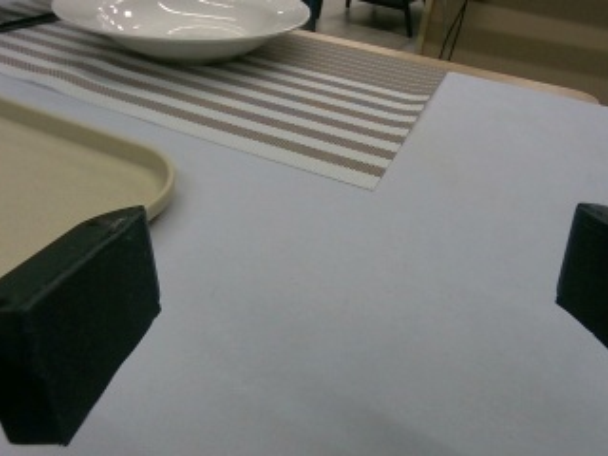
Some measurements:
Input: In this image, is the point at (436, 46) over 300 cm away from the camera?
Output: No
